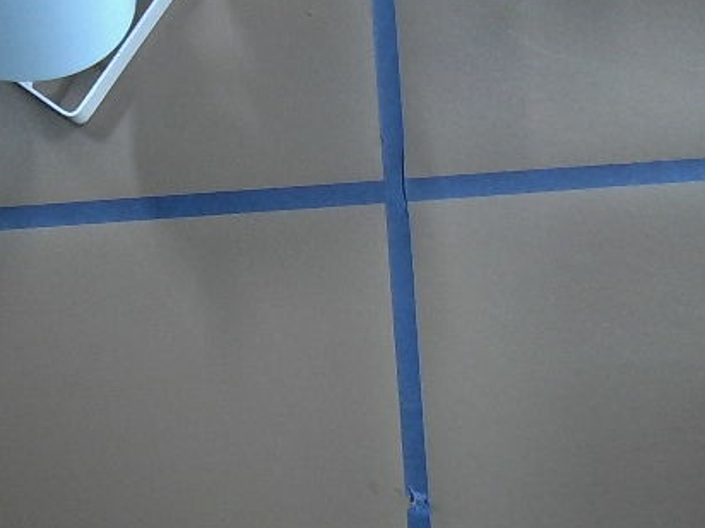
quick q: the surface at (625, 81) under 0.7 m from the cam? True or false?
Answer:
true
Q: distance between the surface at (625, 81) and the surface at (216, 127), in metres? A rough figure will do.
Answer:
0.18 m
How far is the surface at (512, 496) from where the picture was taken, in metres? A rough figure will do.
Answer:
0.34 m
